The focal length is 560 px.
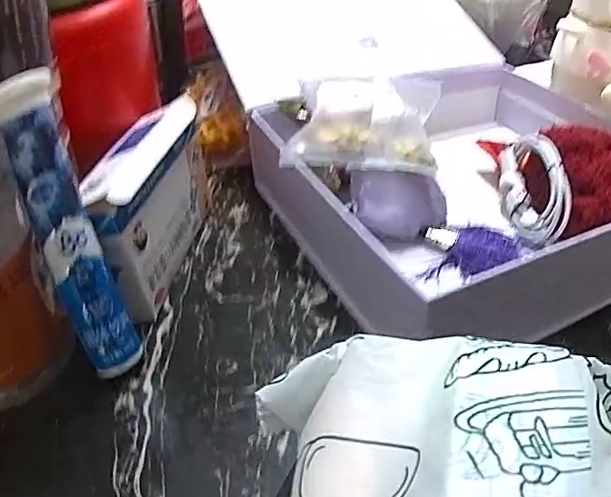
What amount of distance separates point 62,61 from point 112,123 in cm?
5.6

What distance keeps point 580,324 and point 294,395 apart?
21.3cm

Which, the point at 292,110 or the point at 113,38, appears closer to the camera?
the point at 113,38

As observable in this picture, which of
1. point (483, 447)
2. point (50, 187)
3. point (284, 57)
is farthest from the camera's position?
point (284, 57)

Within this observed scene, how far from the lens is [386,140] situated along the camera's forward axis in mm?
313

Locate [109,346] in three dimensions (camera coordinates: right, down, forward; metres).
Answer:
(-0.099, 0.045, 0.260)

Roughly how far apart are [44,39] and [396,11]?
301 millimetres

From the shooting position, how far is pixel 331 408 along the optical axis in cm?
9.2

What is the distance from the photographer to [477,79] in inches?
16.82

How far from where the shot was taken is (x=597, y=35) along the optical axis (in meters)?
0.337

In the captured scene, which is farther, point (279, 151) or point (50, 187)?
point (279, 151)

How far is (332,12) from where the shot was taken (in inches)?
17.26

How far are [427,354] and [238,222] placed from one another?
290 millimetres

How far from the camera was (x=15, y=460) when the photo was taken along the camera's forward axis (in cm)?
23.4

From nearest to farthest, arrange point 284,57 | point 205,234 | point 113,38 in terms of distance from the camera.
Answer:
1. point 113,38
2. point 205,234
3. point 284,57

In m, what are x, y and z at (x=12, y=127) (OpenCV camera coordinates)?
(-0.134, -0.056, 0.220)

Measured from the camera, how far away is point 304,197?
0.308 m

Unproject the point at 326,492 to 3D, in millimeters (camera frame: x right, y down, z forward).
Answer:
(2, 37, 80)

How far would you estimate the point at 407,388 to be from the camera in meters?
0.088

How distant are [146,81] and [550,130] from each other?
0.891ft

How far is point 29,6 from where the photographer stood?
243mm

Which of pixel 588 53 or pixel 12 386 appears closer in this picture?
pixel 12 386
